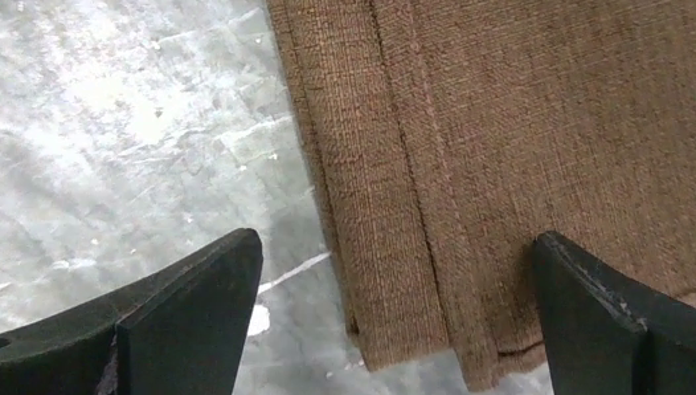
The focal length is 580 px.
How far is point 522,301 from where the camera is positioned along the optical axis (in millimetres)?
149

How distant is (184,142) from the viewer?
0.161 metres

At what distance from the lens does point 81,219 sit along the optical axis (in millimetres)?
166

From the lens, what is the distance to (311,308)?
0.173 metres

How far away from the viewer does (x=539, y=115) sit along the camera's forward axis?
0.482 feet

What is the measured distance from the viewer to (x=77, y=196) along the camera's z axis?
165 mm

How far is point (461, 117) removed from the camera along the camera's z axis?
145 millimetres

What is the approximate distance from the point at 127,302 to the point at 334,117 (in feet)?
0.212

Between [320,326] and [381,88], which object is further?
[320,326]

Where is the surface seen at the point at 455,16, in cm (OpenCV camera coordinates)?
(2.7, -4.6, 14.1)

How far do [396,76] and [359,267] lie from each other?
49mm

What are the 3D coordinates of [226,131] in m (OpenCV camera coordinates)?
(-0.032, -0.018, 0.160)

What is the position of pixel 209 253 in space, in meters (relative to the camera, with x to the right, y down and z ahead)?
(-0.029, 0.012, 0.129)

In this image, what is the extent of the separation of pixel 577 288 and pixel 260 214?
92 millimetres

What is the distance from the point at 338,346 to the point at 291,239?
3.6cm

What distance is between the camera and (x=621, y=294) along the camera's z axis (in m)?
0.092

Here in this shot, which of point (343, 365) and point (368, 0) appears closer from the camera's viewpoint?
point (368, 0)

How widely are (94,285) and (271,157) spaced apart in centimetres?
6.2

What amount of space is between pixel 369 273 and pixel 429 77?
0.170ft

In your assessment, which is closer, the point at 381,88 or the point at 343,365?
the point at 381,88

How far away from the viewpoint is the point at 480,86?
0.474 feet
